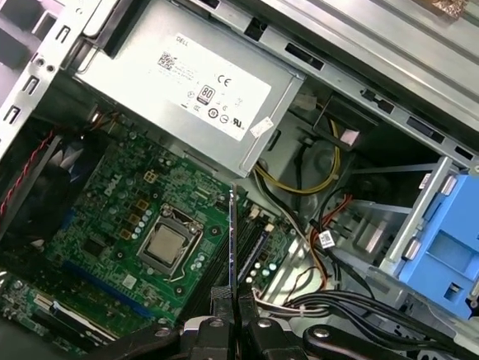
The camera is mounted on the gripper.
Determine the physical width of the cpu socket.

I'd put it at 5.0 centimetres.

